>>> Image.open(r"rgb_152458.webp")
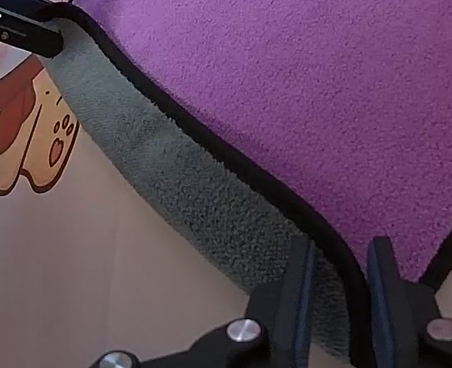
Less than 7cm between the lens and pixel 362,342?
nope
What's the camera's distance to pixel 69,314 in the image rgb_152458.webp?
21.0cm
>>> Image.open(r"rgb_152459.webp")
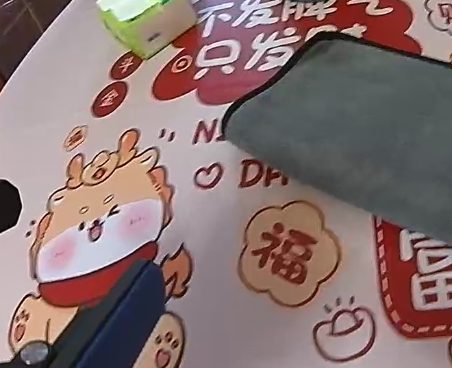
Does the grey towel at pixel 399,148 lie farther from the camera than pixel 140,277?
yep
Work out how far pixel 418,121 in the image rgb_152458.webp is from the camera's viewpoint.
13.6cm
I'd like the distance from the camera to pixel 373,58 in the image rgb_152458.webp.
14.9cm
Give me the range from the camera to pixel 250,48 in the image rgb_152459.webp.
49.6cm
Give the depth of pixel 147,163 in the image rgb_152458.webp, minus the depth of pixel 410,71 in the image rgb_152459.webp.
-18.4cm
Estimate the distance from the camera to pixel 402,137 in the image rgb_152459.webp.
33.6cm
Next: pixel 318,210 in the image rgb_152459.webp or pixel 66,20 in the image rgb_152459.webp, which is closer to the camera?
pixel 318,210 in the image rgb_152459.webp
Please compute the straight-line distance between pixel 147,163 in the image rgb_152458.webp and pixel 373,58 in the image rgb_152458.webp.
10.9cm
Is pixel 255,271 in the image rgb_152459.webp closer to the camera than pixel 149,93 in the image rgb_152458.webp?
nope
